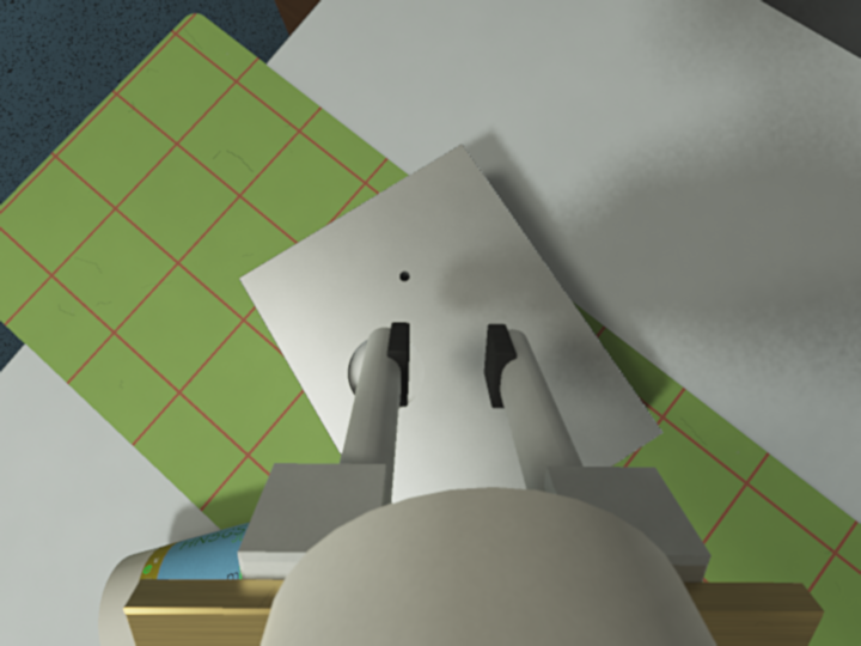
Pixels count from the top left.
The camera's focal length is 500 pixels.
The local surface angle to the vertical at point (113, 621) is 79 deg.
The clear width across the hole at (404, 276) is 5 millimetres.
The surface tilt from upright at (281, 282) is 90 deg.
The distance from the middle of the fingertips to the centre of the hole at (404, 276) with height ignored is 43 millimetres.
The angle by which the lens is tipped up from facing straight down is 9 deg.
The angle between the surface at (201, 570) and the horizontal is 35 deg.
